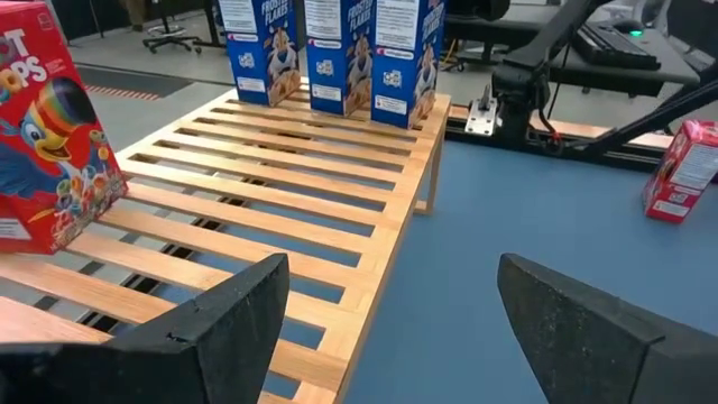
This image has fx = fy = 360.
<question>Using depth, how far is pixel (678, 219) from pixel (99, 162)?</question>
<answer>26.0 inches</answer>
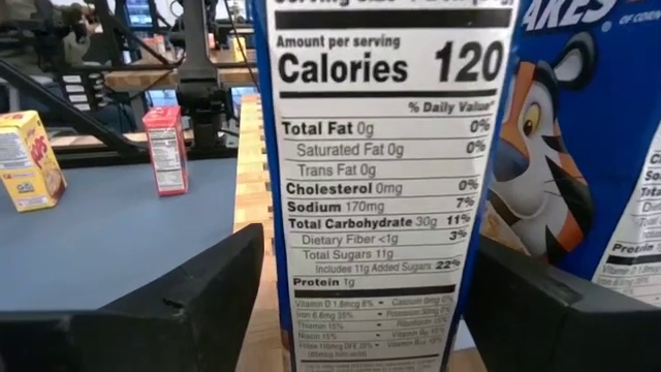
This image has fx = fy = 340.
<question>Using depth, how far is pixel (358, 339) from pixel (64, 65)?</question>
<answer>77.8 inches</answer>
